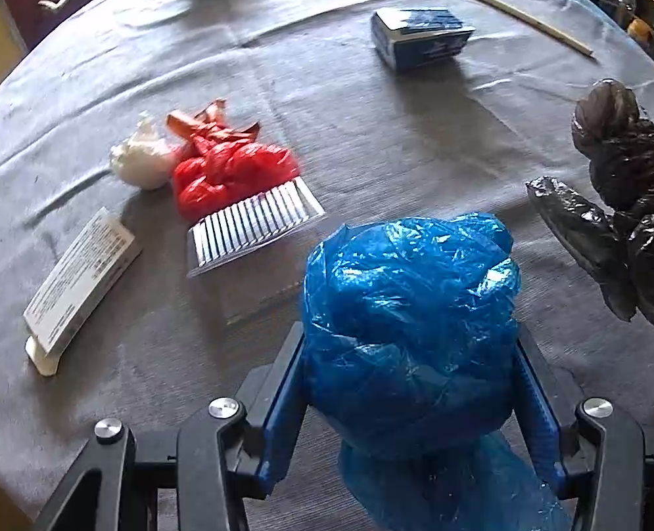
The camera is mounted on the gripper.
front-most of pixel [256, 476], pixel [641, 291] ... pixel [256, 476]
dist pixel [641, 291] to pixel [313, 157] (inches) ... 9
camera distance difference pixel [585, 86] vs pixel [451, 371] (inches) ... 8
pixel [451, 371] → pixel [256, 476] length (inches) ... 2
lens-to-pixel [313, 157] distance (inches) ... 11
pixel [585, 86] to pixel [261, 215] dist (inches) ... 12
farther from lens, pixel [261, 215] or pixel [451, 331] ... pixel [261, 215]
